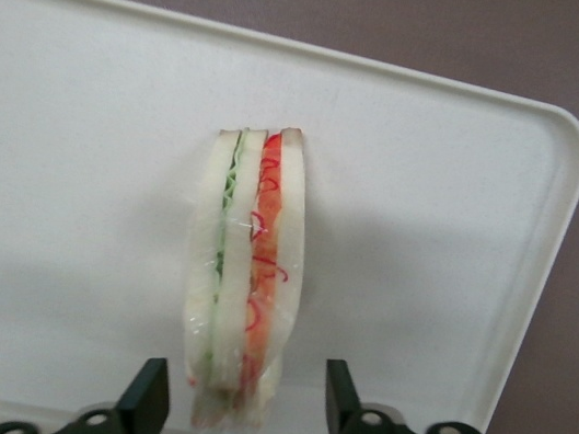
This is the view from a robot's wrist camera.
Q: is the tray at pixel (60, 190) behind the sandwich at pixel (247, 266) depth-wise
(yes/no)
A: yes
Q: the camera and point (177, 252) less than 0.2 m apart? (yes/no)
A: no
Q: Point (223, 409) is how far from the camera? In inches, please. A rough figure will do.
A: about 7 in
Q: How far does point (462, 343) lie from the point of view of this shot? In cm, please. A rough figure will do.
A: about 27 cm
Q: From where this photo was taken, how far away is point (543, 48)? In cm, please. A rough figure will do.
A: about 23 cm
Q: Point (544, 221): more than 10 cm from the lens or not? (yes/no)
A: yes
